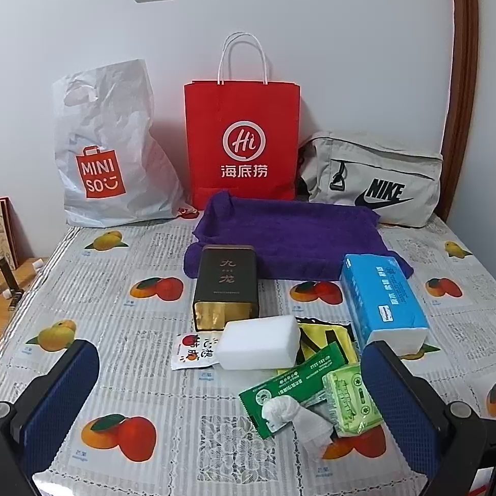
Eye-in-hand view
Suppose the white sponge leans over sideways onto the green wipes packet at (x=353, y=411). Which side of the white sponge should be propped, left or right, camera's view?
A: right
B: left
A: right
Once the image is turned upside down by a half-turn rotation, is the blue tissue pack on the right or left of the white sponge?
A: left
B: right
A: left
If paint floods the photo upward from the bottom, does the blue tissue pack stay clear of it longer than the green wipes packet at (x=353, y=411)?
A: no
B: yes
B: yes
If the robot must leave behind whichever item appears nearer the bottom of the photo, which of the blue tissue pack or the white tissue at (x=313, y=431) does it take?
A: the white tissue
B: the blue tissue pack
B: the blue tissue pack
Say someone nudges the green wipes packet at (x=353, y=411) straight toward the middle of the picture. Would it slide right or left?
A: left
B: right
A: left
